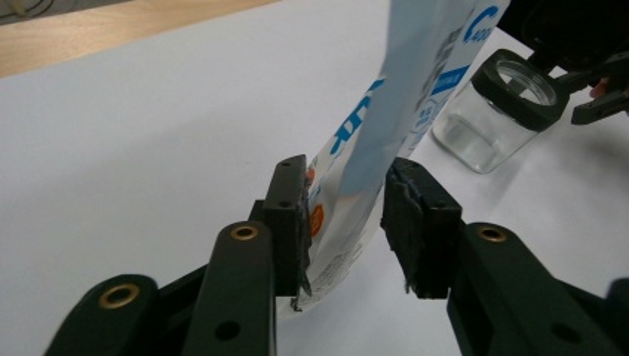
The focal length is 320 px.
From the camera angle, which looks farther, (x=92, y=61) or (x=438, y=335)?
(x=92, y=61)

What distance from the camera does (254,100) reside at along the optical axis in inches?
11.18

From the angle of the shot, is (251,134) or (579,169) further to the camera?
(579,169)

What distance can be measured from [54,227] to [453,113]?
0.309 meters

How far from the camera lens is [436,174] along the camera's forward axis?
0.960 feet

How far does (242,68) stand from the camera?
304mm

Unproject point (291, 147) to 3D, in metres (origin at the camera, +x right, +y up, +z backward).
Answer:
(-0.019, 0.025, -0.265)

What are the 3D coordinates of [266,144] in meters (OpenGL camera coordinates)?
(-0.039, 0.027, -0.259)

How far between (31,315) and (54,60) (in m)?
0.215

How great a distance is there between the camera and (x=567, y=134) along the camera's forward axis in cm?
39.9

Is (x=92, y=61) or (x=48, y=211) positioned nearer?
(x=48, y=211)

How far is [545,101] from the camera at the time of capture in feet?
0.886

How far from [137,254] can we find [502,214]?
290 millimetres

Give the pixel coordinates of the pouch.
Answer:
(393, 140)

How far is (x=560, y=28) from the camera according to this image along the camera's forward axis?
0.914 ft

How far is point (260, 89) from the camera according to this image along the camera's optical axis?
11.55 inches

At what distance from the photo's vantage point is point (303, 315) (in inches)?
7.55

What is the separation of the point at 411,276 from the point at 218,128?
21.0cm
